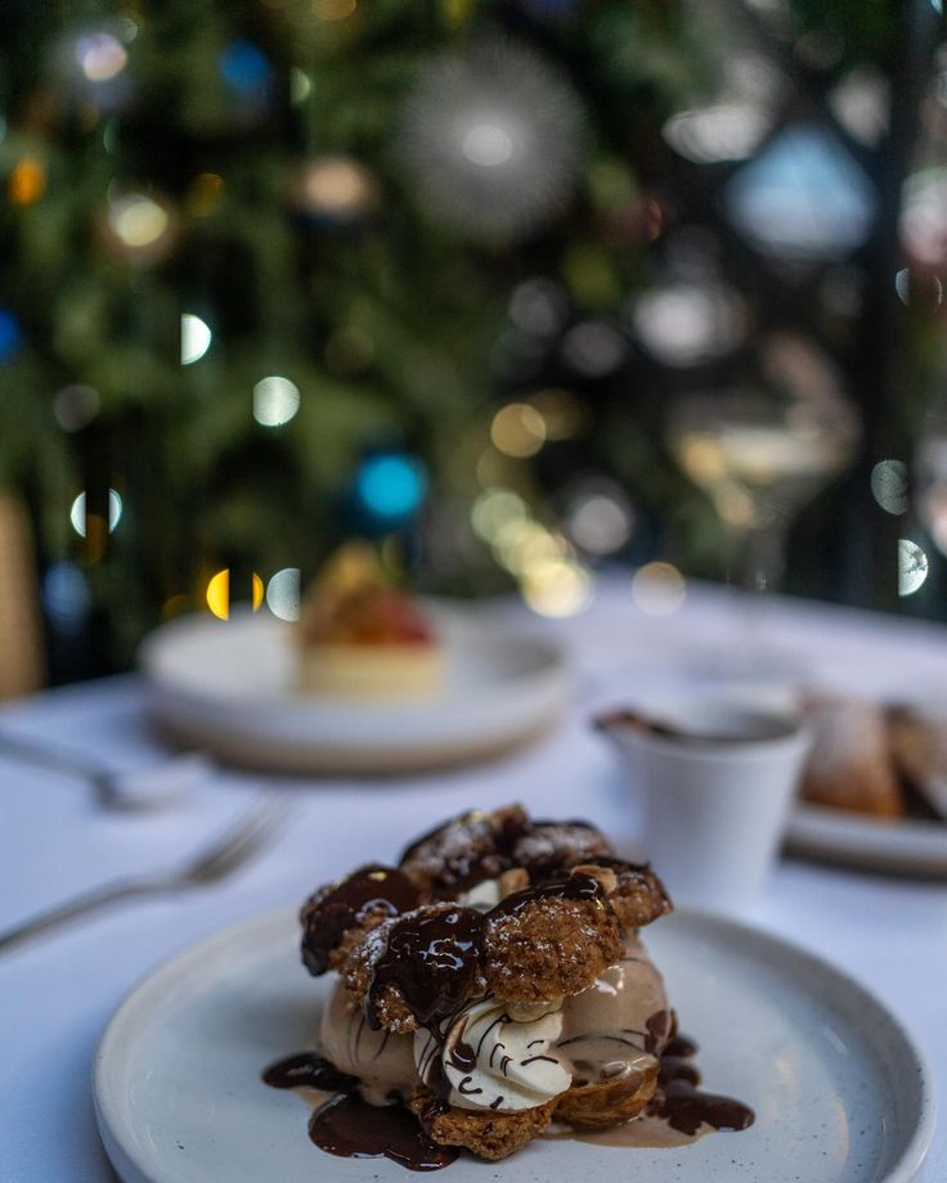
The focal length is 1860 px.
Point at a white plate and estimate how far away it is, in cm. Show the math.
Location: (341, 734)
Edge pixels: (156, 692), (561, 707)
Apparent size = √((561 - 156)² + (707 - 692)²) = 405 px
Physical size ≈ 21.2 cm
Depth = focal length × physical size / apparent size = 1860 × 21.2 / 405 = 97.4 cm
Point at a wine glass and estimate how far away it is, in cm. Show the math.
Location: (759, 467)
Edge pixels: (744, 650), (759, 392)
Apparent size = √((759 - 744)² + (650 - 392)²) = 258 px
Physical size ≈ 16.7 cm
Depth = focal length × physical size / apparent size = 1860 × 16.7 / 258 = 120.4 cm
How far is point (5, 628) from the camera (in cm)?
129.4
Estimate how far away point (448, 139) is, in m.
1.435
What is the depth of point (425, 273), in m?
1.565
